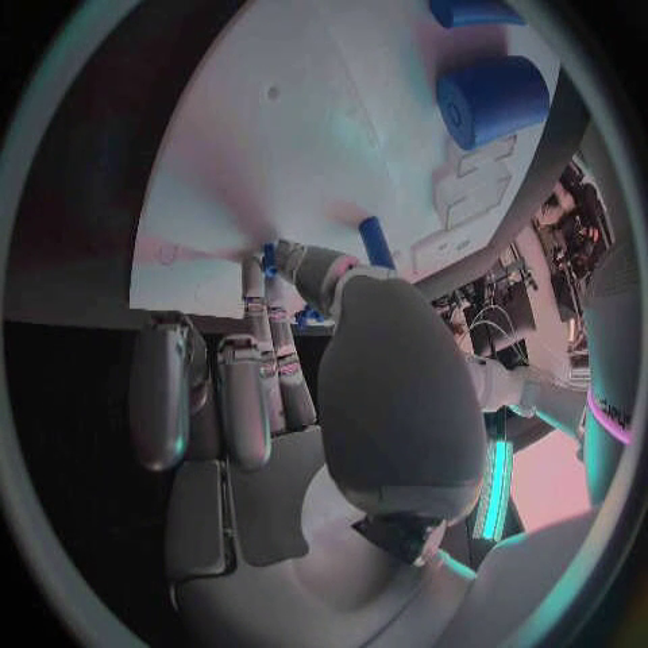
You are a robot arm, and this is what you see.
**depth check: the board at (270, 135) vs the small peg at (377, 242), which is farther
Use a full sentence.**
Measured from the camera, the farther of the board at (270, 135) and the small peg at (377, 242) is the small peg.

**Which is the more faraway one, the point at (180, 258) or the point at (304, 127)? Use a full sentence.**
Depth comparison of the point at (180, 258) and the point at (304, 127): the farther is the point at (180, 258).

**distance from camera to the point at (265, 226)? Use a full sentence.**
The image puts the point at (265, 226) at a depth of 0.106m.

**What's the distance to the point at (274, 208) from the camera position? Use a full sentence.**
The camera sees the point at (274, 208) at a depth of 0.097m.

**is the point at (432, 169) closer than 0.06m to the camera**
No

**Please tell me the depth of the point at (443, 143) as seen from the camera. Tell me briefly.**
The point at (443, 143) appears at a camera distance of 0.078m.

